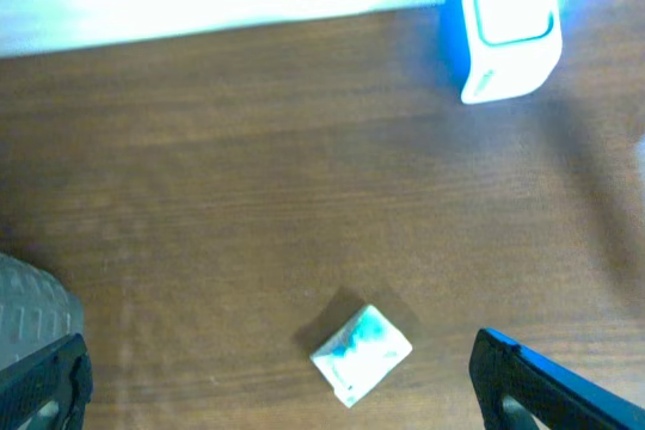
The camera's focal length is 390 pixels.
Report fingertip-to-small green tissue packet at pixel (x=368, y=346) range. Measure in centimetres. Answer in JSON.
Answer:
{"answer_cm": 26.3}
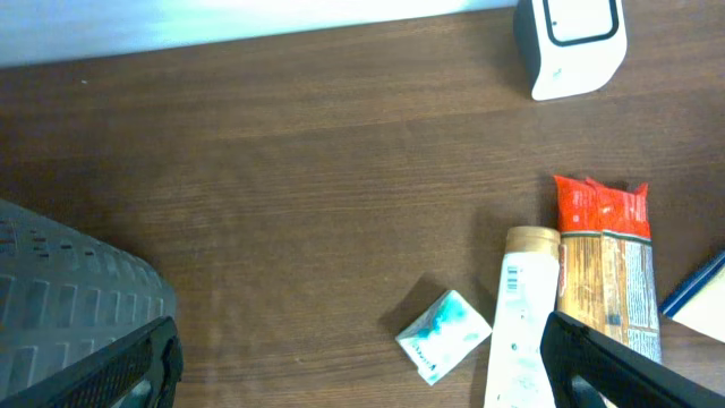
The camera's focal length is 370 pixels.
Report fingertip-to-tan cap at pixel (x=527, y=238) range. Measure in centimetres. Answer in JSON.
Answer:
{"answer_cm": 29.6}
